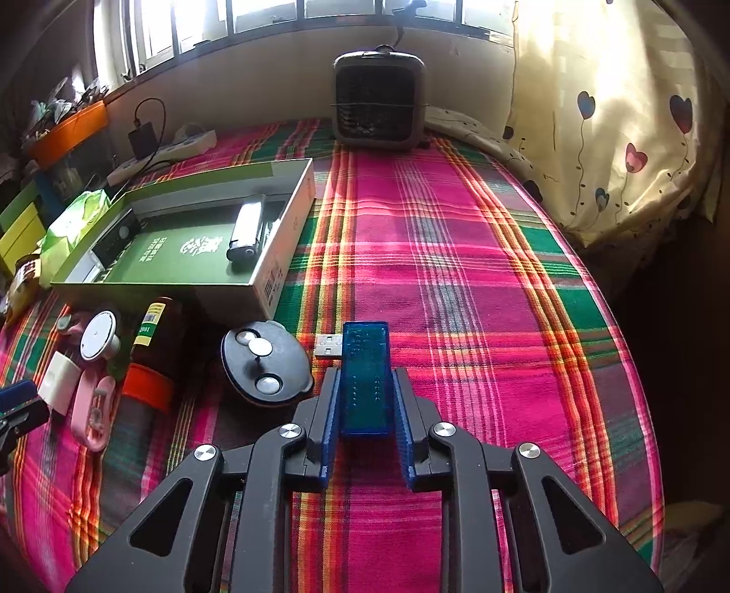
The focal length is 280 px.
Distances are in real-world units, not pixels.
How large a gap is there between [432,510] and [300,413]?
0.07m

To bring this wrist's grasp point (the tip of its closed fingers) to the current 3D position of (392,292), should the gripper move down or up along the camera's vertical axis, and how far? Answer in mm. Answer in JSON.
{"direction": "up", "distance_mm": 45}

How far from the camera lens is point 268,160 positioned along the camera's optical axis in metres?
0.31

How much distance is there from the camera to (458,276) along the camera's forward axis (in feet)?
0.56

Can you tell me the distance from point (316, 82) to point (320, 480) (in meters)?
0.57

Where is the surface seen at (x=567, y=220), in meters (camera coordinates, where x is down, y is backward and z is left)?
(-0.127, -0.320, -0.302)

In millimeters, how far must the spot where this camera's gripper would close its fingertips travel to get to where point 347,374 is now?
16

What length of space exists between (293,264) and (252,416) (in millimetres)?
101

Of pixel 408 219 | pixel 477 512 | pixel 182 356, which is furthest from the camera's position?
pixel 408 219

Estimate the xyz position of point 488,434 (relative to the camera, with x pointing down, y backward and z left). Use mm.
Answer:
(59, -110, -58)

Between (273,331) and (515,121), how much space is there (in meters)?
0.52

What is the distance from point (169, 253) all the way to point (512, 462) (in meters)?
0.26

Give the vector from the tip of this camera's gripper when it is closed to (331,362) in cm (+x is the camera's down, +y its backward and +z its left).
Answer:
(-0.9, -0.7, 1.7)

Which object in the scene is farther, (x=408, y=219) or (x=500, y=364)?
(x=408, y=219)

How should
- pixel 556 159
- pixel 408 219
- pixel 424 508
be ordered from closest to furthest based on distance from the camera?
1. pixel 424 508
2. pixel 408 219
3. pixel 556 159

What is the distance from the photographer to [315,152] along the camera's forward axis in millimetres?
316

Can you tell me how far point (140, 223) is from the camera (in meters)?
0.23

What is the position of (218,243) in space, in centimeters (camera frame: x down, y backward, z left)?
(-4.9, -19.6, 11.4)

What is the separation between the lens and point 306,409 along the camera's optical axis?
9.0 centimetres

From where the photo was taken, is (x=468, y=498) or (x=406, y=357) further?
(x=406, y=357)

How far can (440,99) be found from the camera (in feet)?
1.31

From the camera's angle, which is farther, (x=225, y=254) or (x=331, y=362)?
(x=225, y=254)

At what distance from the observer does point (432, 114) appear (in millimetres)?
386

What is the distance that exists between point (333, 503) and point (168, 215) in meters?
0.30

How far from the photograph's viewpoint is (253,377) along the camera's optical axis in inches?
4.33

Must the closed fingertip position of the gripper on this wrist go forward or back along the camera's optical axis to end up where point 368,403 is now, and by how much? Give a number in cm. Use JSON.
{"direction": "back", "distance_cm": 2.0}

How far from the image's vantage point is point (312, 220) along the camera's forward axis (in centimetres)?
21.4
